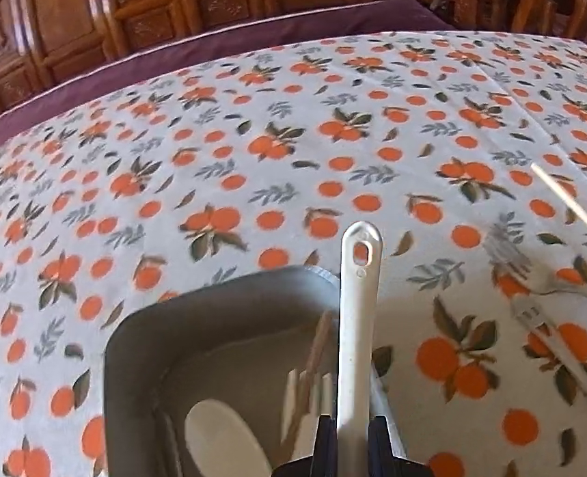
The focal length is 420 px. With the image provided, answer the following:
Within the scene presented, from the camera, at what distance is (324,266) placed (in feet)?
0.90

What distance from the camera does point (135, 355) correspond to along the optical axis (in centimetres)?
20.4

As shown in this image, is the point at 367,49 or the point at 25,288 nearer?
the point at 25,288

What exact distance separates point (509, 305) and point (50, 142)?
58.0 cm

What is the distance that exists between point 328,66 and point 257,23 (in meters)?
0.66

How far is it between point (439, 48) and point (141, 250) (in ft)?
1.53

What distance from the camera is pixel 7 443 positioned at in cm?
21.8

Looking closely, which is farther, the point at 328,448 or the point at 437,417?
the point at 437,417

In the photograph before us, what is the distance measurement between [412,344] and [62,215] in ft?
1.14

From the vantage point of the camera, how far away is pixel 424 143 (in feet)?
1.17

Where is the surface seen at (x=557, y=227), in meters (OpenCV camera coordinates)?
(0.195, -0.017, 0.270)

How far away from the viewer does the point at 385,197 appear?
31.2 centimetres

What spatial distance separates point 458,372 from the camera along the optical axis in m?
0.21

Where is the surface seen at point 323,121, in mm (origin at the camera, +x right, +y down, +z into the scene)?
(27, -116, 402)

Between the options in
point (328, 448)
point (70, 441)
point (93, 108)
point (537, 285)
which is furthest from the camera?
point (93, 108)

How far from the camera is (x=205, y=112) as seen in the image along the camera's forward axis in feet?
1.50

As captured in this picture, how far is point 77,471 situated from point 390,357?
0.659 ft

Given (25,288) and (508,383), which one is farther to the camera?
(25,288)

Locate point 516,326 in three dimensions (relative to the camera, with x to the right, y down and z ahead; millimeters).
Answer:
(132, 49, 220)

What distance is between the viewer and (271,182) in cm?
34.3

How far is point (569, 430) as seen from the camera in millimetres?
171

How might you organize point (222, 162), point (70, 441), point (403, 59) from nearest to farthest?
1. point (70, 441)
2. point (222, 162)
3. point (403, 59)

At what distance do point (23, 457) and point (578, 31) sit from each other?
102.4 centimetres
